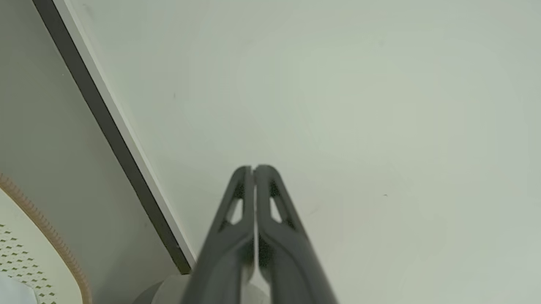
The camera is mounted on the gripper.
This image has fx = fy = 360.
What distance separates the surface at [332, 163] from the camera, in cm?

Around 79.3 cm.

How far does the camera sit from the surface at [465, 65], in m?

The depth is 0.662 m.

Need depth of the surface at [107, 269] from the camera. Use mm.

Estimated at 733 mm.

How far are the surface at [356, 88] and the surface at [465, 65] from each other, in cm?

19.4 cm or so.

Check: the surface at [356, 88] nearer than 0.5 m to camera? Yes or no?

no

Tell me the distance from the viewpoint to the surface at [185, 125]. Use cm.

76.7 cm from the camera.

